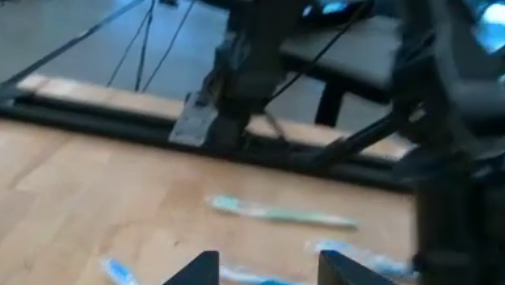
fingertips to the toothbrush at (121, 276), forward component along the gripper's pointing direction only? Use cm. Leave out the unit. 26.1
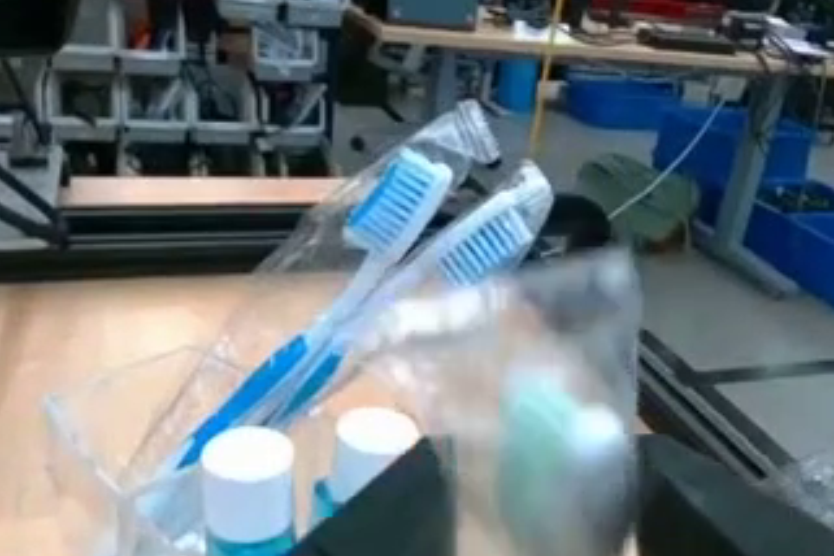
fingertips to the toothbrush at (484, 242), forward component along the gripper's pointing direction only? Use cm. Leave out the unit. 9.1
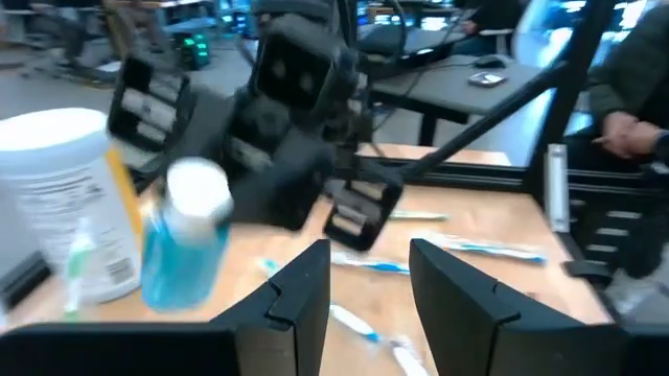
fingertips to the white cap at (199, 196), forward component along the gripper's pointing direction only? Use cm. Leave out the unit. 2.4
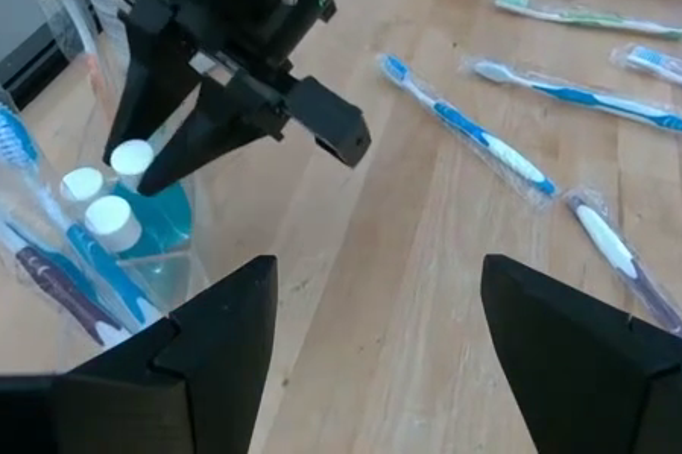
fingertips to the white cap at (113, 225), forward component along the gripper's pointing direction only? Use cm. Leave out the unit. 12.0
